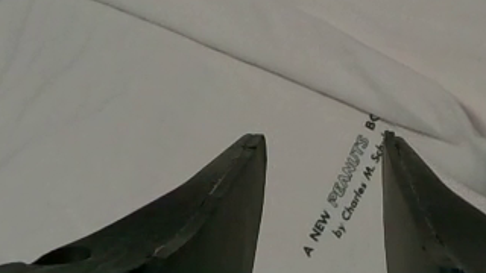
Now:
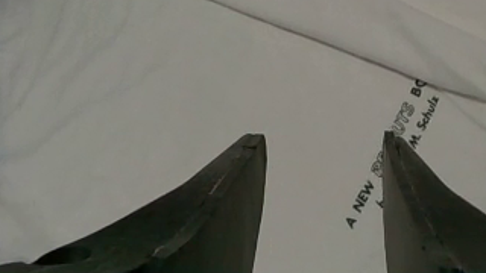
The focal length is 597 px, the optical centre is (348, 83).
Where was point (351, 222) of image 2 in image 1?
[308, 250]
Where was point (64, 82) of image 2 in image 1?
[21, 108]
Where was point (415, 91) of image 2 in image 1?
[369, 125]
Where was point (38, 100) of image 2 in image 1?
out of view
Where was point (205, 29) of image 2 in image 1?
[166, 59]
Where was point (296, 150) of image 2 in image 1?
hidden
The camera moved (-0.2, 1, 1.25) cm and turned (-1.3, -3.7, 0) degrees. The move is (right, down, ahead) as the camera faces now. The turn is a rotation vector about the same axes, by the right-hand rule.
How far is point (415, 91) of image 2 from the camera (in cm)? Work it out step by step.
In image 1: (369, 125)
Lens distortion: small
With the camera's turn undone = (369, 125) rotated by (1.3, 3.7, 0) degrees = (408, 112)
Shift in y = 112 - 91 = 21 px
Pixels from centre = 112 - 83 = 29 px
Depth = (focal length · move down - pixels from centre · move ahead) / shift = (597 · 1 - 29 · 1.25) / 21 = (597 - 36.25) / 21 = 560.75 / 21 = 26.7 cm
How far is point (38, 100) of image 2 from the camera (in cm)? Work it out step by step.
In image 1: out of view, so can't triangulate
Depth ≈ 48.3 cm
